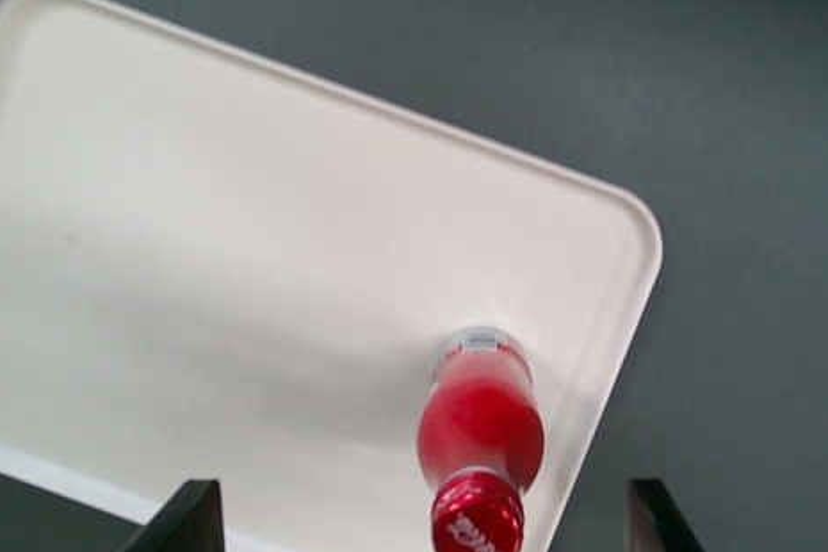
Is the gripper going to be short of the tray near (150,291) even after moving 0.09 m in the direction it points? yes
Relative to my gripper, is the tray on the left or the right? Hmm, left.
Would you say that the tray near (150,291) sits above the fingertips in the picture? Yes.
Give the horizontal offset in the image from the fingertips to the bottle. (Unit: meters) About 0.016 m to the right.
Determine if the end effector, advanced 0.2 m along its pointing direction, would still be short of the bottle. no
